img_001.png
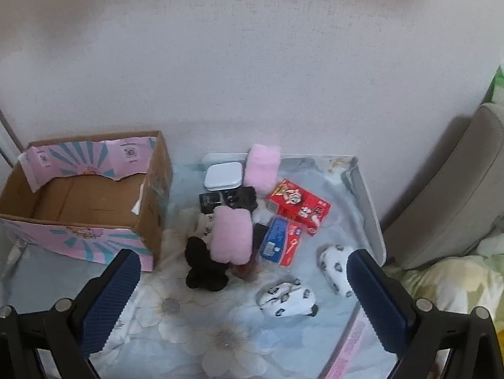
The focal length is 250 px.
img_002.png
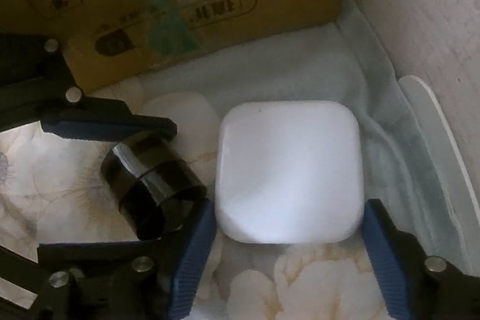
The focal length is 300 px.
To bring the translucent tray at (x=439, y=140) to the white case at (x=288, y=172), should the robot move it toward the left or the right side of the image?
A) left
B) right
A
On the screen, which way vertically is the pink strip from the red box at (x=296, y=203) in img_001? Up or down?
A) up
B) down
B
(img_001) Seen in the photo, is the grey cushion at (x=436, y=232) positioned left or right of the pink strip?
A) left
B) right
B
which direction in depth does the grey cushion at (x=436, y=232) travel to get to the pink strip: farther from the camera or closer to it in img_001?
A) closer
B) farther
A
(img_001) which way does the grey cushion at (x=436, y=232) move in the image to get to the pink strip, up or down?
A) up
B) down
B
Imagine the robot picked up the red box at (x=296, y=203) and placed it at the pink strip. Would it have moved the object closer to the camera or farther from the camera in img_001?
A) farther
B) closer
B
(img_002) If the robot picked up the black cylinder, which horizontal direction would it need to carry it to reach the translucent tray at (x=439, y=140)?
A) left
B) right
B
